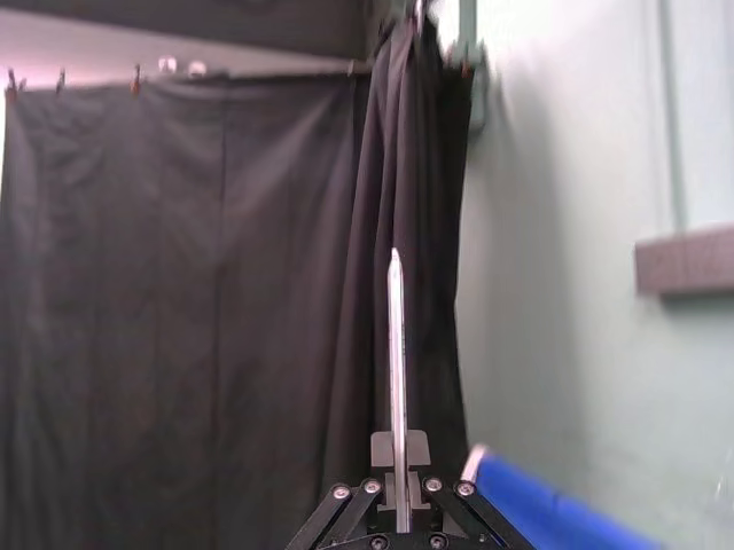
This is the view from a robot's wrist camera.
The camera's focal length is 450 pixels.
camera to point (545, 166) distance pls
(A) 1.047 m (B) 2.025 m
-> (A)
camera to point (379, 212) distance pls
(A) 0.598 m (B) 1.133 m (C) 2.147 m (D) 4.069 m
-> (B)
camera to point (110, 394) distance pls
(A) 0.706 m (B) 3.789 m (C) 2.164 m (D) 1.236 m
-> (D)
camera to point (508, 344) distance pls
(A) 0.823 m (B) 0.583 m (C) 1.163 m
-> (C)
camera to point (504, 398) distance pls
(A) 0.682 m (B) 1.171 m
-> (B)
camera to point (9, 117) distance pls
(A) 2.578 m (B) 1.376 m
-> (B)
